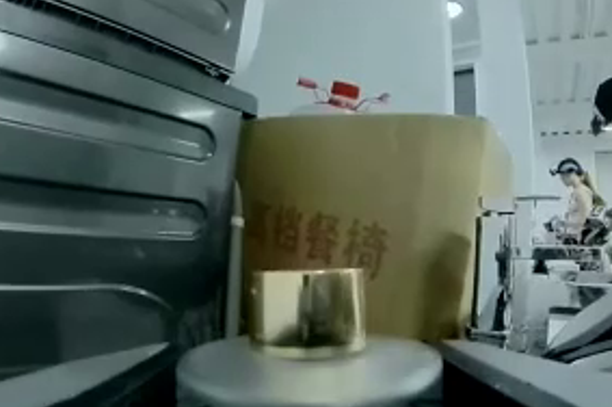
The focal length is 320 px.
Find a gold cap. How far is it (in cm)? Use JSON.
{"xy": [308, 317], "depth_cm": 7.6}
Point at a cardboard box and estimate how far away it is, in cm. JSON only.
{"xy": [375, 193], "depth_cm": 51.5}
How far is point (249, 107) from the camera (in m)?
0.438
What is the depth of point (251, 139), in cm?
72.2
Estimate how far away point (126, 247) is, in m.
0.311
